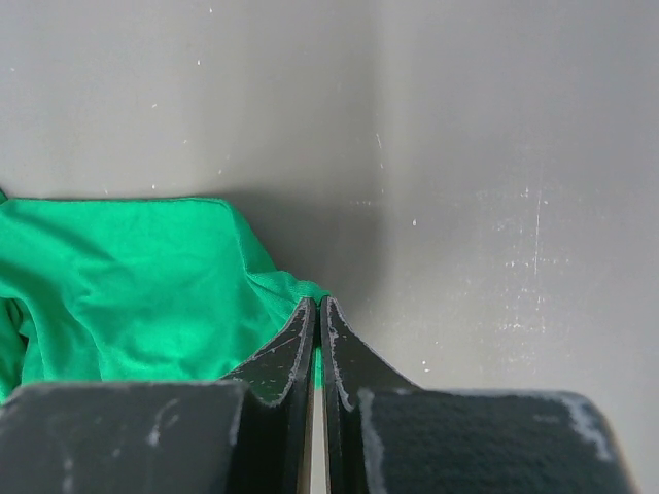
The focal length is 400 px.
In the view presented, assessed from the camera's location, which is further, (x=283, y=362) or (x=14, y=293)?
(x=14, y=293)

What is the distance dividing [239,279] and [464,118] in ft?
0.51

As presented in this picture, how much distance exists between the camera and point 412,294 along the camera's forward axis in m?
0.23

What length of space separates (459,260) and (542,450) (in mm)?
198

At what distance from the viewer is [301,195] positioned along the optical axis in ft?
0.76

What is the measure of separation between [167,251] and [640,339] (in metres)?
0.27

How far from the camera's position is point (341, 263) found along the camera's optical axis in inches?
9.32

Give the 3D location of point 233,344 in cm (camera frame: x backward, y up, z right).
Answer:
(-24.3, -5.7, -5.8)

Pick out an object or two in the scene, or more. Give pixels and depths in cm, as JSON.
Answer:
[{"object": "green cloth", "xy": [124, 278], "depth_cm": 26.0}]

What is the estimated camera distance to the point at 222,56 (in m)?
0.22

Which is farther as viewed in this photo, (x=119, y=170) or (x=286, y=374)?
(x=119, y=170)

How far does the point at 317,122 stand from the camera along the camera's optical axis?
221mm

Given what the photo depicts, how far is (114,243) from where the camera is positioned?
26.2 centimetres

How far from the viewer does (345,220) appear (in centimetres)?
23.0

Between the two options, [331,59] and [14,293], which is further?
[14,293]

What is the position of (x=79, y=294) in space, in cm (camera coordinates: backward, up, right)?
(-26.4, -2.9, -16.5)

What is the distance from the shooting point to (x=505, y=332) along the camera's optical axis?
224 millimetres
